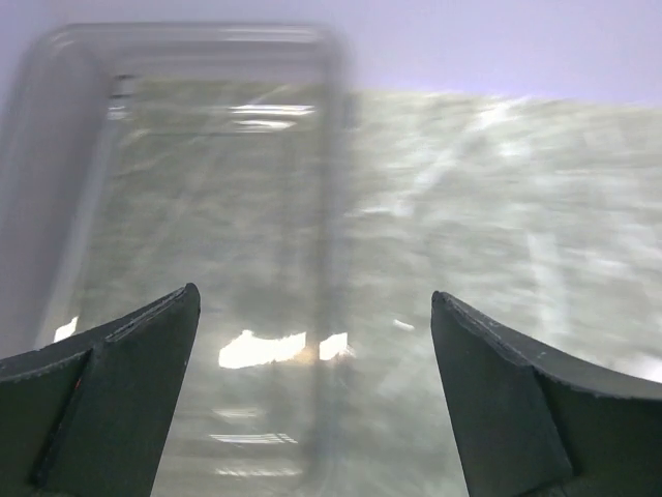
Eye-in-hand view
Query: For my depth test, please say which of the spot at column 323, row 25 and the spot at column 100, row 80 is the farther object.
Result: Of the two, the spot at column 323, row 25 and the spot at column 100, row 80, the farther is the spot at column 100, row 80.
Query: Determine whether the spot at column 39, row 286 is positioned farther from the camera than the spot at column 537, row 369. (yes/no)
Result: yes
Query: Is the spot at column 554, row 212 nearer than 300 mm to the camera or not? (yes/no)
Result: no
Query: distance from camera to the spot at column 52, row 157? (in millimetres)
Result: The spot at column 52, row 157 is at a depth of 426 mm.
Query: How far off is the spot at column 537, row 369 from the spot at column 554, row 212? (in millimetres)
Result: The straight-line distance between the spot at column 554, row 212 and the spot at column 537, row 369 is 404 mm.
